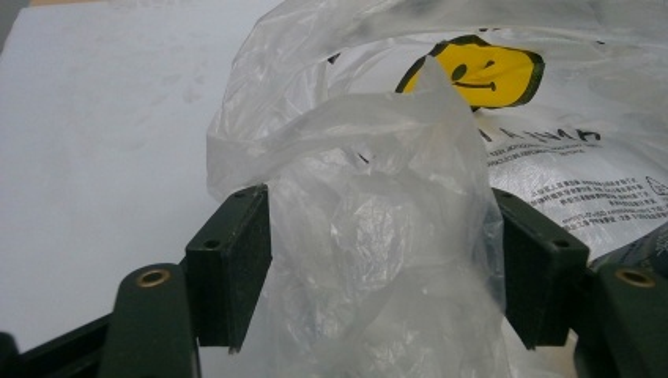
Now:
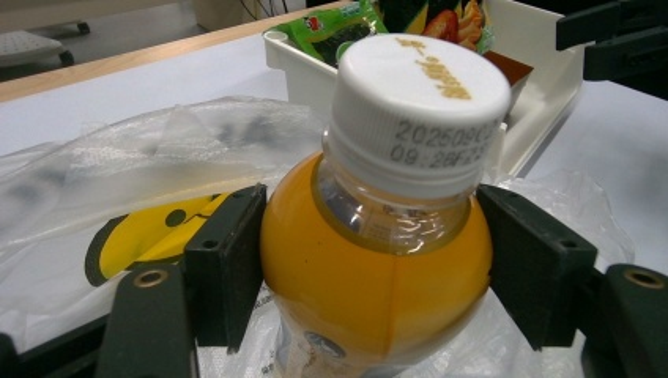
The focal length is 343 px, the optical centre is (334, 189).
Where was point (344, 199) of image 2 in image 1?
out of view
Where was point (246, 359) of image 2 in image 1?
hidden
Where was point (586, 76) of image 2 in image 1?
out of view
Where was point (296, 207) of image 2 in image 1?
out of view
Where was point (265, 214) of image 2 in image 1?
on the gripper
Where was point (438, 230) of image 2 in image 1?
out of view
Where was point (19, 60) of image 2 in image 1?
out of view
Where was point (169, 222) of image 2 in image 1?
[452, 75]
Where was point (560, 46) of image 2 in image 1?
out of view
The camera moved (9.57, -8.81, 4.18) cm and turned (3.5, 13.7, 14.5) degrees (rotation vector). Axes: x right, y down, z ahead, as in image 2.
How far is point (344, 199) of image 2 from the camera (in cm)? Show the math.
In image 1: out of view, so can't triangulate
Depth ≈ 6.7 cm
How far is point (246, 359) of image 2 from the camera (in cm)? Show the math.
In image 1: hidden, so can't triangulate
Depth ≈ 17.5 cm
